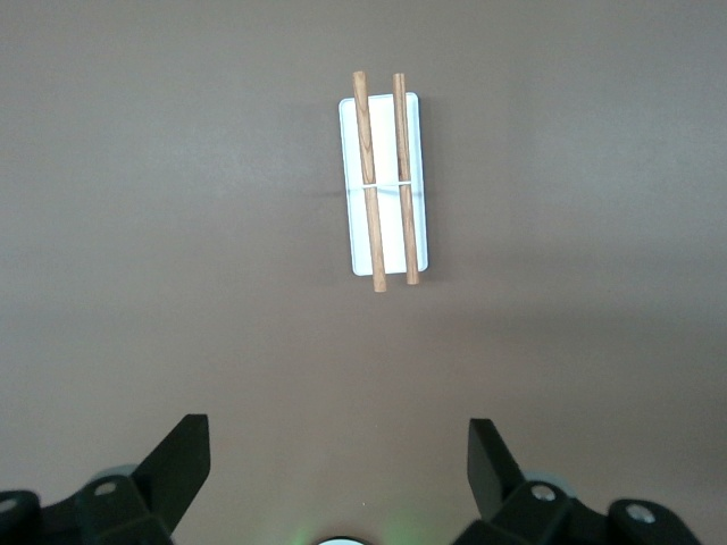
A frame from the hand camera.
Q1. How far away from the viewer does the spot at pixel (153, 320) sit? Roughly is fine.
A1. 26in

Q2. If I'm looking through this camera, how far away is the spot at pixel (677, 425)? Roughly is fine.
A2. 25in

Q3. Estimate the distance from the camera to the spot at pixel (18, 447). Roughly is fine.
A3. 28in

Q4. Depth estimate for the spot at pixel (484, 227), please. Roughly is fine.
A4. 24in

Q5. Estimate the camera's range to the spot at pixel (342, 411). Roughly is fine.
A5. 26in

